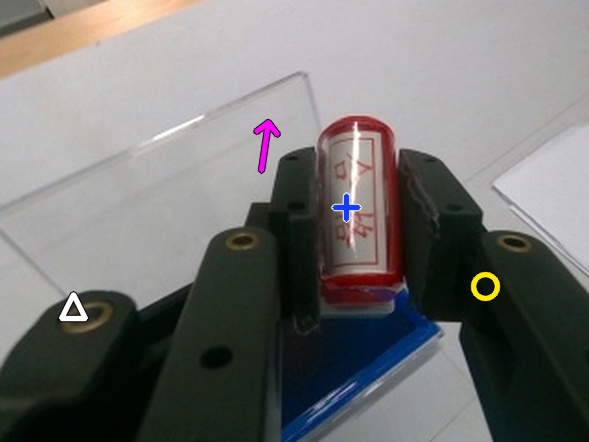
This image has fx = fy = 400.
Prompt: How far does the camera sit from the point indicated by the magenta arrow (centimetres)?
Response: Approximately 28.8 cm.

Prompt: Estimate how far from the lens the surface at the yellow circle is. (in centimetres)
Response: Approximately 7.2 cm.

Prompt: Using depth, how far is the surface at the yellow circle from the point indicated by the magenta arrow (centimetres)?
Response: Approximately 23.7 cm.

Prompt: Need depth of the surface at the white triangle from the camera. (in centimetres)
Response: Approximately 6.7 cm.

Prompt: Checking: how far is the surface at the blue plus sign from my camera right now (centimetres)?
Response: Approximately 10.3 cm.

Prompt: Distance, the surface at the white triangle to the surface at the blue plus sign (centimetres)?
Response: Approximately 6.3 cm.

